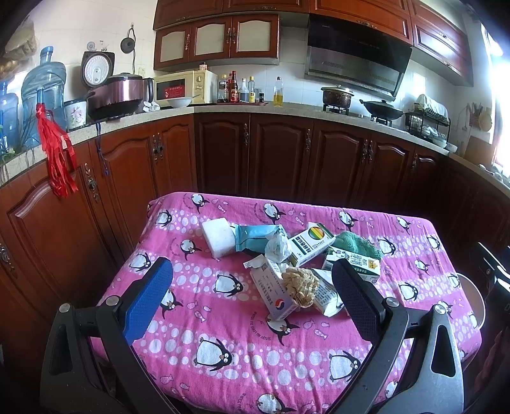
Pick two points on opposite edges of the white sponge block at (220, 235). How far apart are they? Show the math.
True size ≈ 6.1 cm
Edge pixels: (206, 241), (233, 231)
Size in the image = √((233 − 206)² + (241 − 231)²) = 29 px
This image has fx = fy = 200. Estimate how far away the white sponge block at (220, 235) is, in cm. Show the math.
Distance from the camera = focal length × true size ÷ size in the image = 200 × 6.1 ÷ 29 = 42.1 cm
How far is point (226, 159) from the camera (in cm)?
134.3
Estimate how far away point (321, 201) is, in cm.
137.9
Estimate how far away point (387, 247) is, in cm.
41.2
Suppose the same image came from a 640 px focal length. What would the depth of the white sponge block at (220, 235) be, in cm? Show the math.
Distance from the camera = focal length × true size ÷ size in the image = 640 × 6.1 ÷ 29 = 134.6 cm
